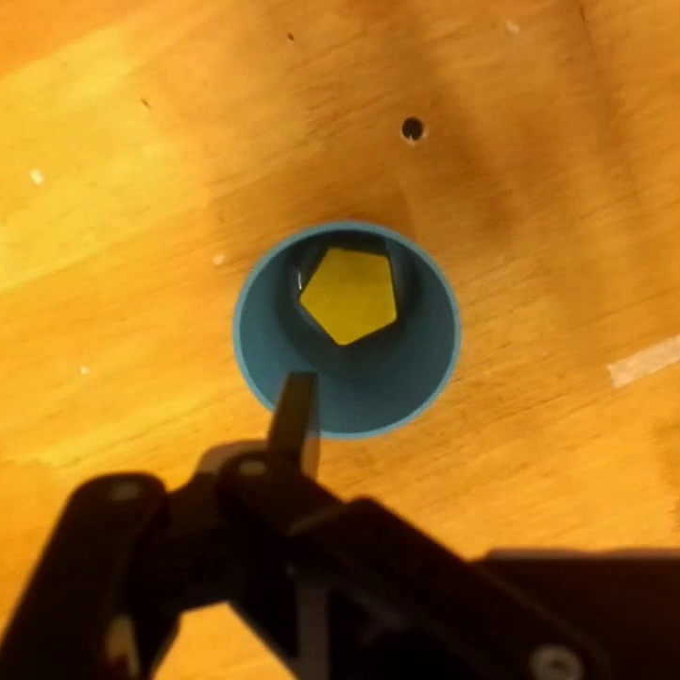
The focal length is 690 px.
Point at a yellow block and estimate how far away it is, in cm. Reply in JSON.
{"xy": [348, 296], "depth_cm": 31.5}
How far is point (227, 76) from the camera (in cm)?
30.1
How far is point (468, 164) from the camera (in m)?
0.308
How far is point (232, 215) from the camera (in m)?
0.318
